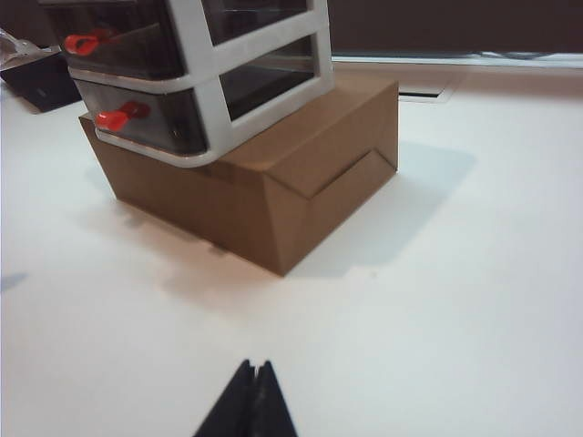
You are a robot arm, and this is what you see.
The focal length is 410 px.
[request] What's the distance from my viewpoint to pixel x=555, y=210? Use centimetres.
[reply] 32.9
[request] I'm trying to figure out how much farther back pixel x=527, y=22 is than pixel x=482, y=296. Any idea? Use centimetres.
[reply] 28.4
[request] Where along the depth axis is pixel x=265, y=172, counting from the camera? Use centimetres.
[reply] 25.7
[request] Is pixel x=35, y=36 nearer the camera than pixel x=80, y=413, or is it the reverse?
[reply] pixel x=80, y=413
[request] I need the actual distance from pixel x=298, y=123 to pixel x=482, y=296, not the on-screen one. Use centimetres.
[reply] 17.5
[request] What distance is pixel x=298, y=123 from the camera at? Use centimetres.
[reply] 31.0
